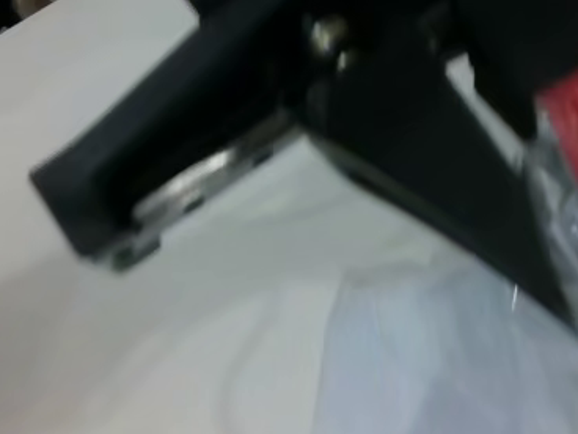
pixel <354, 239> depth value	38.5 centimeters
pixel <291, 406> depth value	35.3 centimeters
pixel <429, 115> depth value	15.6 centimeters
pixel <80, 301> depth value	44.7 centimeters
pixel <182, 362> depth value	39.3 centimeters
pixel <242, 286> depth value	40.2 centimeters
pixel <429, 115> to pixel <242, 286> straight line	25.4 centimeters
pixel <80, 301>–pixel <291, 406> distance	13.7 centimeters
